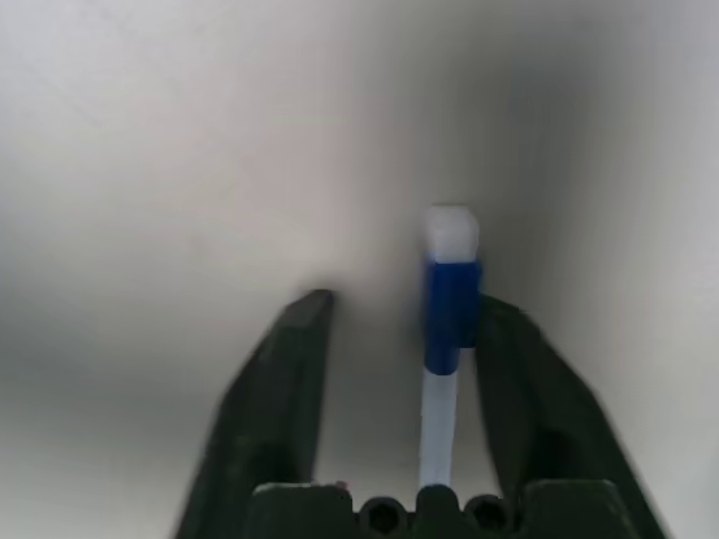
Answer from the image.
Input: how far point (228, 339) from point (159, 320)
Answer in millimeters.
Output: About 18 mm
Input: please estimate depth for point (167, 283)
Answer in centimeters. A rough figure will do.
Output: About 12 cm
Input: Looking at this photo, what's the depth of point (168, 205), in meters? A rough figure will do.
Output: About 0.11 m
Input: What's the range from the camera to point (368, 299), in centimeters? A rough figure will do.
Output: About 12 cm
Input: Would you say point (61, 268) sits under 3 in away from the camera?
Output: Nope
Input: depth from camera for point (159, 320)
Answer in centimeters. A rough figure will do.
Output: About 13 cm
